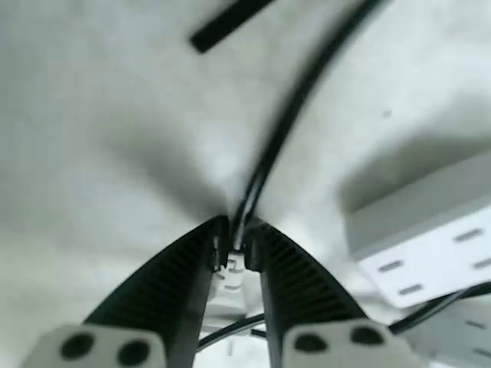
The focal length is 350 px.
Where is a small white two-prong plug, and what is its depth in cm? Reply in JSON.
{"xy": [228, 277], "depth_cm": 12.9}
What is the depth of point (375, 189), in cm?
10.8
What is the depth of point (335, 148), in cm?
10.1
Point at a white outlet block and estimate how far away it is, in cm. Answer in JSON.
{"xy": [430, 246], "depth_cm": 9.9}
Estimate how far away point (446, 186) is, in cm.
10.1
